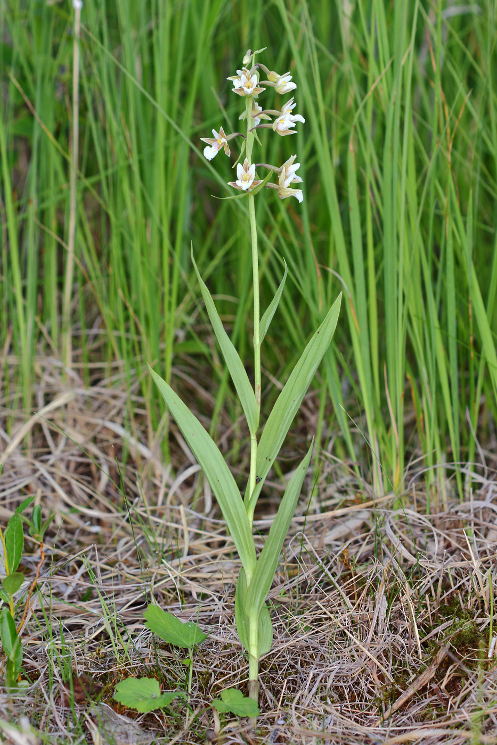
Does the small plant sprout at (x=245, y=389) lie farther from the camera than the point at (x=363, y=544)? no
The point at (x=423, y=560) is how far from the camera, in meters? approximately 0.488 meters
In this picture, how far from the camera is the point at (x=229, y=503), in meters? approximately 0.408 meters
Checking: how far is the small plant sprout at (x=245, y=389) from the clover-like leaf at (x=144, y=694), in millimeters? approximately 163 millimeters
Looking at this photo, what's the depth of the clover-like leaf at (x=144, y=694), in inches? approximately 15.1 inches
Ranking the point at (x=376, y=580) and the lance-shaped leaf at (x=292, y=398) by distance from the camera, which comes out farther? the point at (x=376, y=580)
